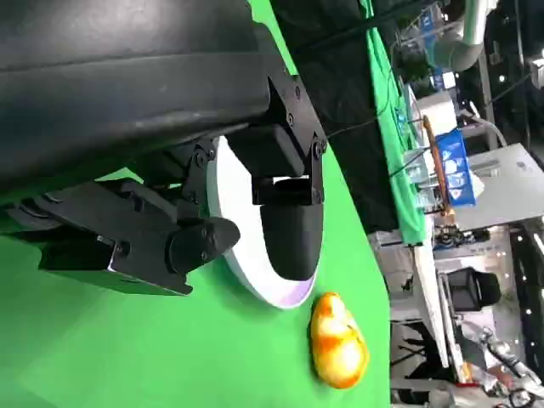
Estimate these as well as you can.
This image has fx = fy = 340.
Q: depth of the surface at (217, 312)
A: 245 mm
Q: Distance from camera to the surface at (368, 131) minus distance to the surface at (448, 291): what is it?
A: -2091 mm
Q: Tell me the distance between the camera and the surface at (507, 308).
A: 4740 mm
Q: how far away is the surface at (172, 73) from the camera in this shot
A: 63 mm
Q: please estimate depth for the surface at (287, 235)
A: 146 mm
